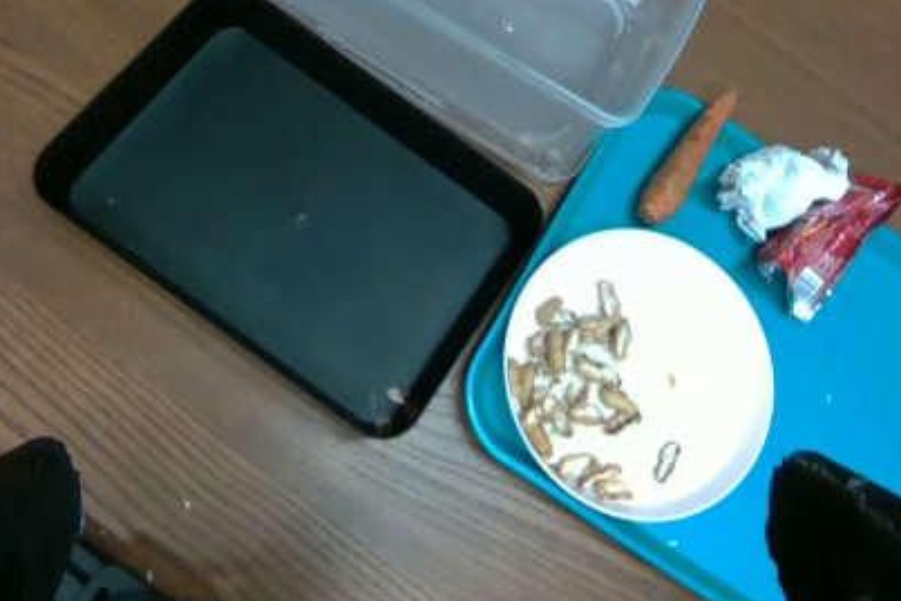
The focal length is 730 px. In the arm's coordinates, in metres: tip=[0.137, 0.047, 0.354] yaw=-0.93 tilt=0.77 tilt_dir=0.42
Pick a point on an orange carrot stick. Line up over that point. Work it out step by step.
Orange carrot stick: at (660, 202)
Going straight down, the gripper lands at: (296, 447)
Offset right in the image: about 0.236 m
Offset up in the image: about 0.164 m
Image right, in the arm's axes = (cos(yaw), sin(yaw)) = (cos(-0.93), sin(-0.93)) = (0.598, -0.802)
Image up, in the arm's axes = (-sin(yaw), cos(yaw)) = (0.802, 0.598)
Move = offset right * image right + offset up * image up = 0.236 * (0.598, -0.802) + 0.164 * (0.802, 0.598) = (0.273, -0.091) m
Target = tip + move = (0.137, 0.047) + (0.273, -0.091) = (0.410, -0.044) m
Distance to move = sqrt(0.273^2 + (-0.091)^2) = 0.288 m
Lined up to begin with (within 0.02 m)? 0.288 >= 0.02, so no
